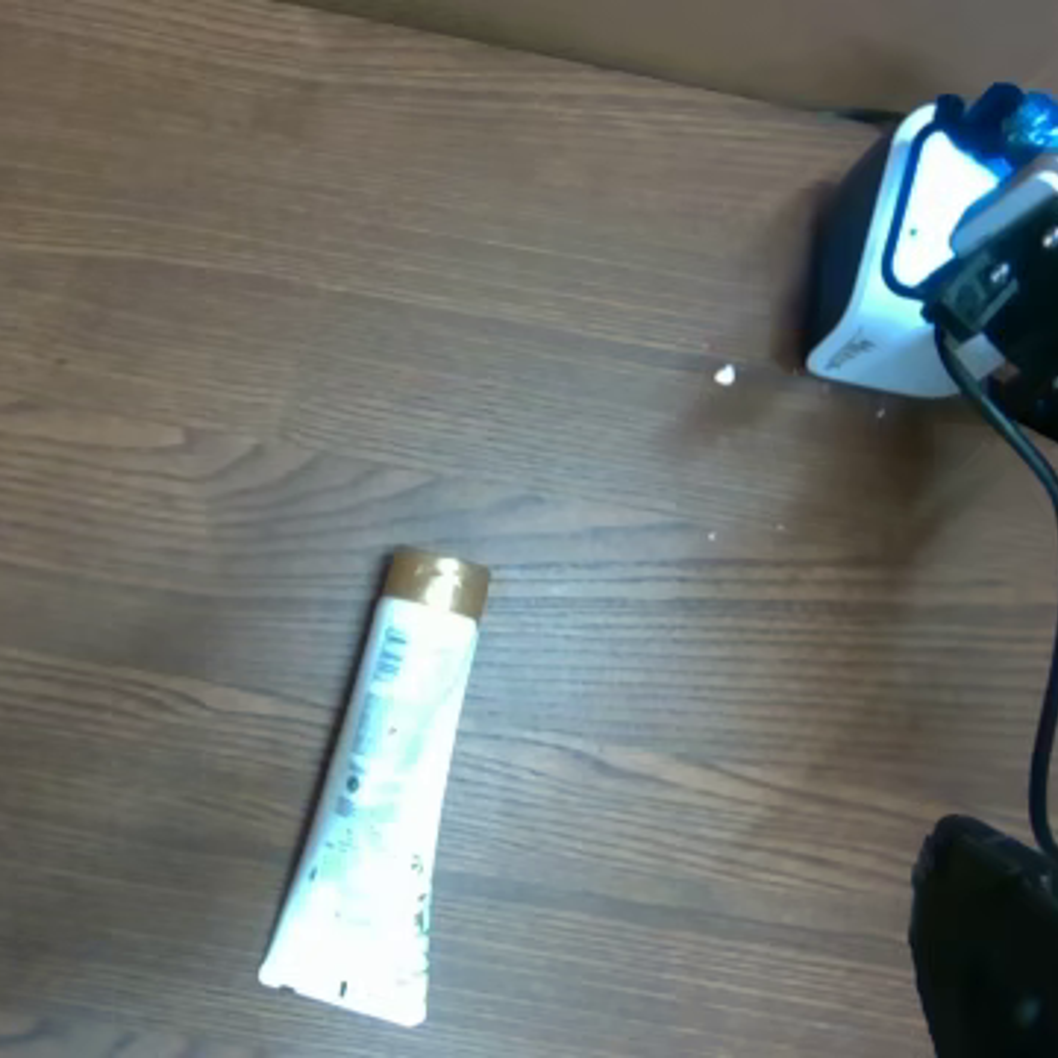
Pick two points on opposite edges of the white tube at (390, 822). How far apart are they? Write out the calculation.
Real span ≈ 20.8 cm
Edge pixels: (338, 1003), (466, 566)
Span in the image = √((466 - 338)² + (1003 - 566)²) = 455 px
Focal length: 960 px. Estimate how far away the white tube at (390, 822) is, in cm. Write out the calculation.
Distance from the camera = focal length × real span / span in the image = 960 × 20.8 / 455 = 43.9 cm
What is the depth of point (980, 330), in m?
0.364
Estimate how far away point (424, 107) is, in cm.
53.0
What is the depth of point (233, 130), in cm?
51.8
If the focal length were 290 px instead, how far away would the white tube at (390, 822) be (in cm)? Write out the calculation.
Distance from the camera = focal length × real span / span in the image = 290 × 20.8 / 455 = 13.3 cm
